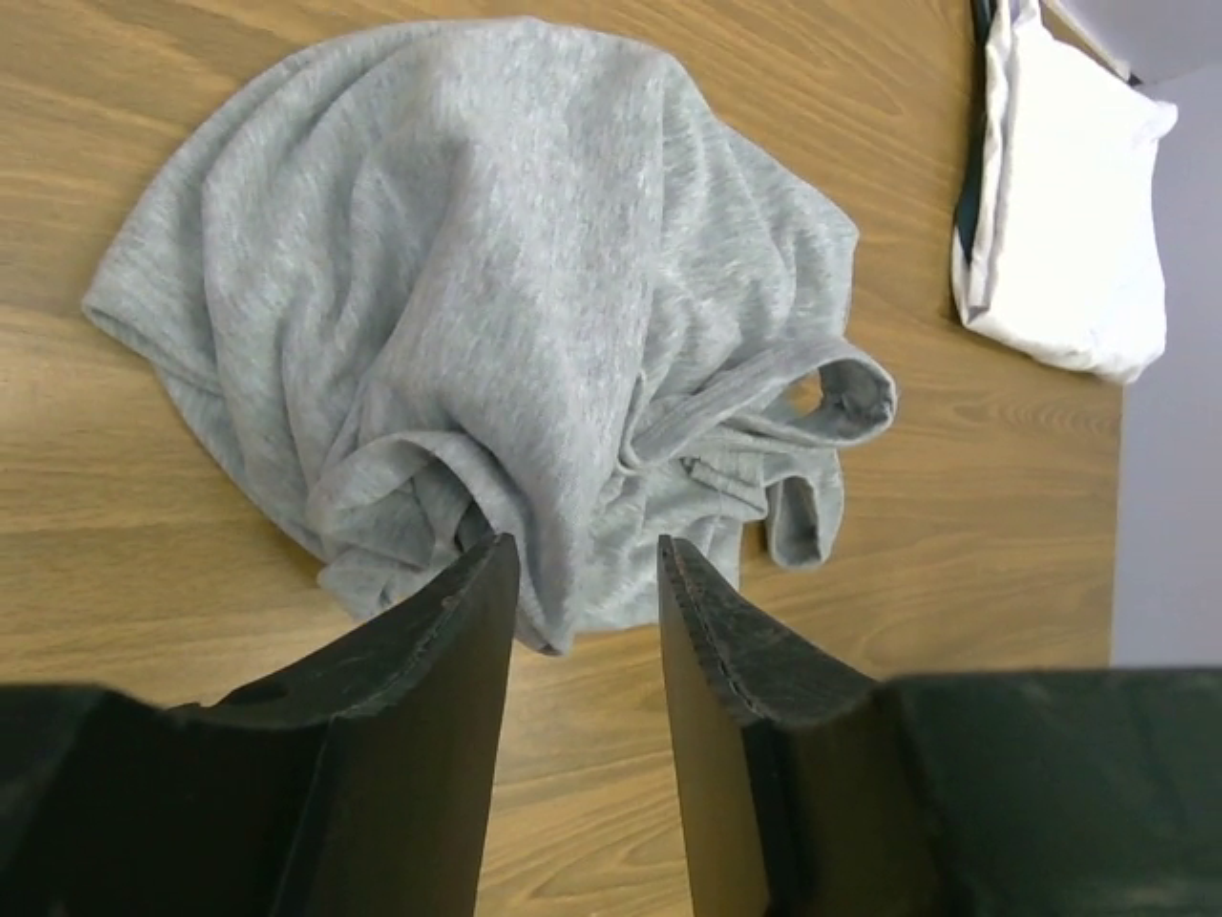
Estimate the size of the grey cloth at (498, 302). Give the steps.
Physical size: about 25.7 cm
Opposite edges: (287, 60), (736, 575)
Apparent size = sqrt((736 - 287)^2 + (575 - 60)^2) = 683 px
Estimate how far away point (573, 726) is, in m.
0.294
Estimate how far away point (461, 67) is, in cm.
22.2
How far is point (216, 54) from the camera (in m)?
0.212
